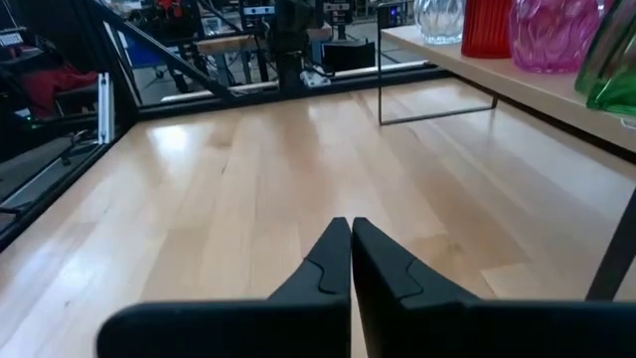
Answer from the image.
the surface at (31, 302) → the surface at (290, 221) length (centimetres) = 24
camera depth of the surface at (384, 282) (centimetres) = 7
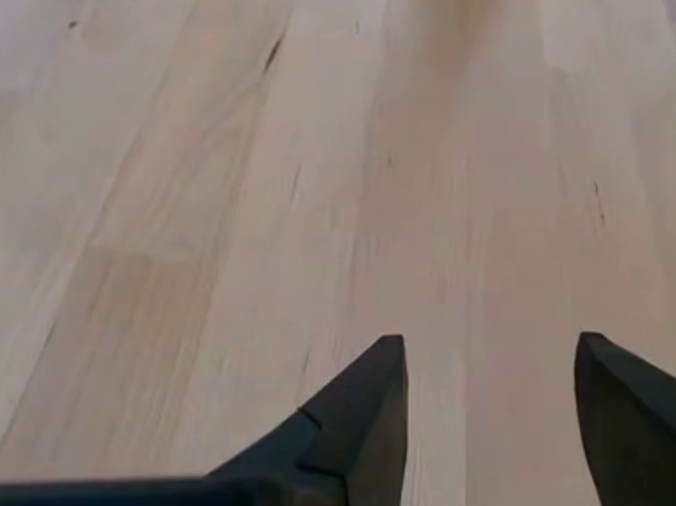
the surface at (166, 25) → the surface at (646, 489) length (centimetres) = 29
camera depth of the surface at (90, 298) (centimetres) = 21
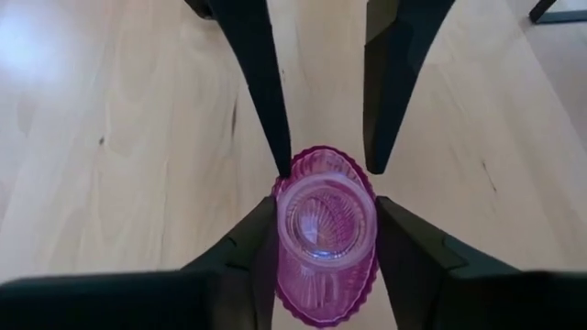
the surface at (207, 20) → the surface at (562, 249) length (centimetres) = 27
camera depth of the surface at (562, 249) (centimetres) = 17
